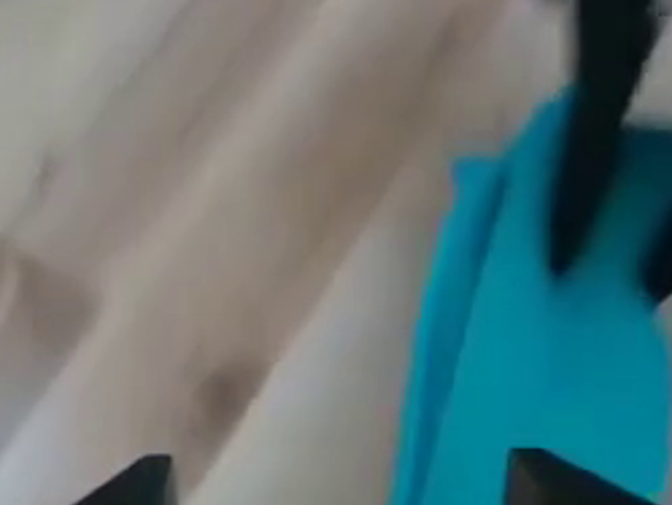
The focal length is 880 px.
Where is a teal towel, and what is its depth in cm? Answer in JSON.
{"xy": [538, 360], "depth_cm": 19.9}
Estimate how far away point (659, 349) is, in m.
0.206
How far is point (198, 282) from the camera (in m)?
0.223
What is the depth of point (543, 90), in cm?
25.3
